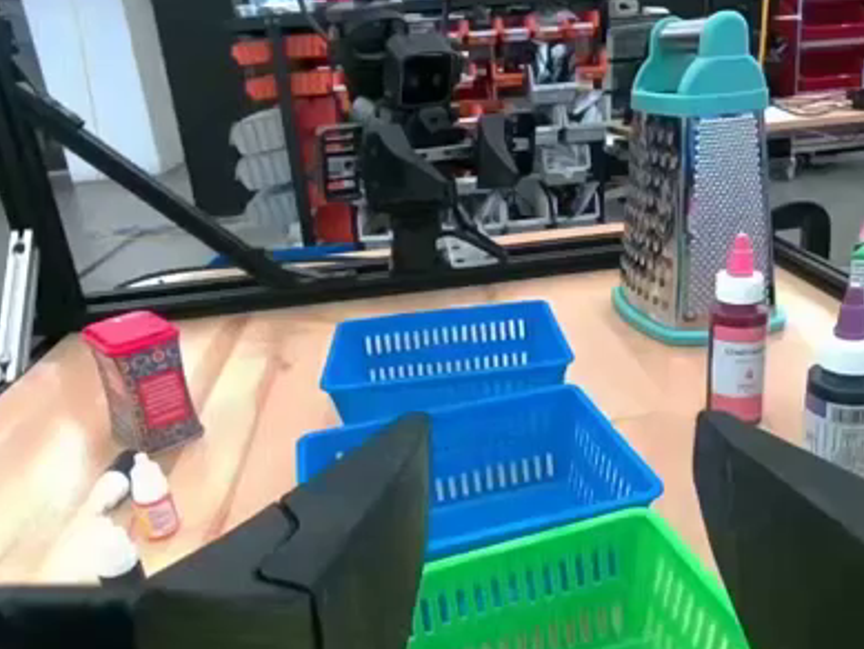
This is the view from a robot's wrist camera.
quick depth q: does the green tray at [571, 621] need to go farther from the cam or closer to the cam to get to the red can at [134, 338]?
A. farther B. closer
A. farther
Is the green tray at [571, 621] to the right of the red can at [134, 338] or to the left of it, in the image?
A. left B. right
B. right
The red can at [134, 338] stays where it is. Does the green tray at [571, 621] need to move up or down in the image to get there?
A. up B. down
A. up
